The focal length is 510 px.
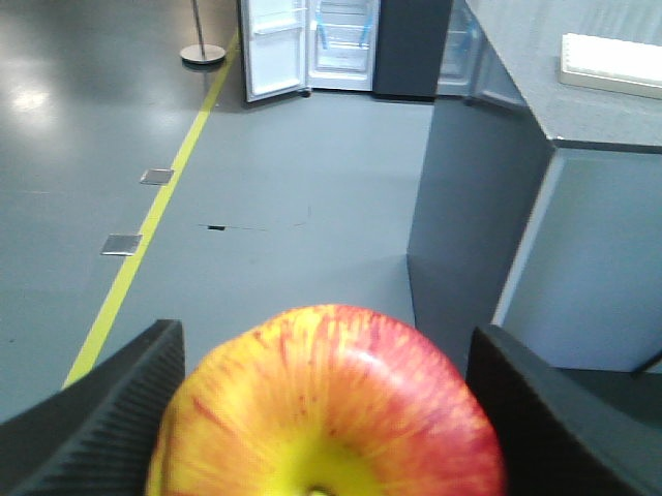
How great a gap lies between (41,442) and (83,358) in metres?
1.62

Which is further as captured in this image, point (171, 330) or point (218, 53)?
point (218, 53)

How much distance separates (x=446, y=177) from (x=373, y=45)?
1.70 meters

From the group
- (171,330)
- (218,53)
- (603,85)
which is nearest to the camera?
(171,330)

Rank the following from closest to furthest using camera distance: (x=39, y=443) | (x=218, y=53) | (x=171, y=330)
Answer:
(x=39, y=443) < (x=171, y=330) < (x=218, y=53)

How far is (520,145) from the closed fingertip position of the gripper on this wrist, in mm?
806

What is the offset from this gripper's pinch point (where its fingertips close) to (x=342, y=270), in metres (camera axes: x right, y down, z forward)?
(0.047, 0.107, 1.711)

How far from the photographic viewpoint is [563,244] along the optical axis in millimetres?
1024

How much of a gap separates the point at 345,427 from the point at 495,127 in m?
0.96

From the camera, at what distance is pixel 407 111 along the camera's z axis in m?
2.82

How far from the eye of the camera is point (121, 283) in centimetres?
174.2

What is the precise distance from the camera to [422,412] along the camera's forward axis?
0.09 meters

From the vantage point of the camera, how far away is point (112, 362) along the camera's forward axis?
0.09 meters

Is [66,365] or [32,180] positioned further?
[32,180]

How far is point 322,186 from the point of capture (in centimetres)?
223.2

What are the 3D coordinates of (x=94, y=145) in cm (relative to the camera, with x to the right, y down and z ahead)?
(-111.0, -41.2, 242.8)

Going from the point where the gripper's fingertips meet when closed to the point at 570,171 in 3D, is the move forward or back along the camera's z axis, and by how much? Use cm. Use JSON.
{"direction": "forward", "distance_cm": 68.8}

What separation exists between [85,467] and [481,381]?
0.08 m

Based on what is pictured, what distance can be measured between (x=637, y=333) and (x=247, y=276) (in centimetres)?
120.8

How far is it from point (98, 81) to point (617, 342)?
288.6 cm

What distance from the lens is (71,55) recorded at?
10.691 ft

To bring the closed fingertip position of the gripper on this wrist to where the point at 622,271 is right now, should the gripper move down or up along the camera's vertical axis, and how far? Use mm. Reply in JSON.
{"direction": "down", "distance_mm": 58}

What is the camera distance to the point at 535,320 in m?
1.27

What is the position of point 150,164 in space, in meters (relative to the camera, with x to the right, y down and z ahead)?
(-0.808, -0.305, 2.311)

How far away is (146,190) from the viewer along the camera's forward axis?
2158 mm

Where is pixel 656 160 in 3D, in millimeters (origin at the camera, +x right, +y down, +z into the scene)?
(461, -101, 726)
